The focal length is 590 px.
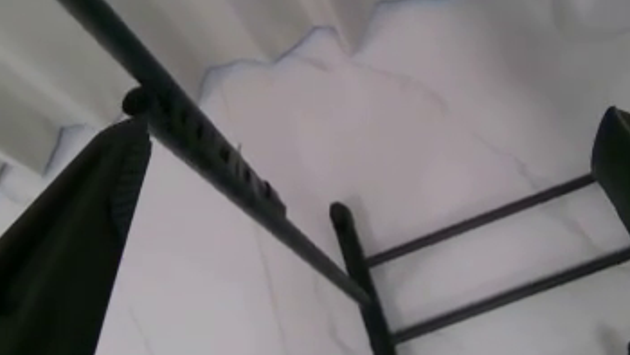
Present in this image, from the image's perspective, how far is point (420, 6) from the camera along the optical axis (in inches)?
49.38

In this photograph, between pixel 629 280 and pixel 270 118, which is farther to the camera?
pixel 270 118

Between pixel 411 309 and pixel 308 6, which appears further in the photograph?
pixel 308 6

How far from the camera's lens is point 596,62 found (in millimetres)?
1088

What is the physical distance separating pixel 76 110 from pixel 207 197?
364mm

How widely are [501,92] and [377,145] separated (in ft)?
0.86

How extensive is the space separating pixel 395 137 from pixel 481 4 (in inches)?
13.96

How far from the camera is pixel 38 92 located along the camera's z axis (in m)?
1.23

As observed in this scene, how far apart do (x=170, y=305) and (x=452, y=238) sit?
0.56 meters

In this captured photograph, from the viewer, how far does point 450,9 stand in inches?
48.41

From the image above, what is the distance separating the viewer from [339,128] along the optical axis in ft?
3.93

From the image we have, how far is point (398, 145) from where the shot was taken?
1.14 meters

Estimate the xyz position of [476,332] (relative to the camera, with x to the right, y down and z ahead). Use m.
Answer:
(0.273, 0.259, 0.984)

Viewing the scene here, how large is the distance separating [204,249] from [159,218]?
0.441 feet

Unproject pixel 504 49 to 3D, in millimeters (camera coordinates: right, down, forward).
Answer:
(387, -261, 1154)

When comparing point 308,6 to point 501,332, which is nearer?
point 501,332

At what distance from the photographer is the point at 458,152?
1103mm

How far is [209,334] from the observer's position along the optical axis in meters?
1.12

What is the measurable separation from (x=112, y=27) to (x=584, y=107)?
942 millimetres

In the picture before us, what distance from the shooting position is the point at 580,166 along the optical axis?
3.337 ft

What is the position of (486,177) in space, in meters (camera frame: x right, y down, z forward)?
(0.319, -0.002, 1.067)
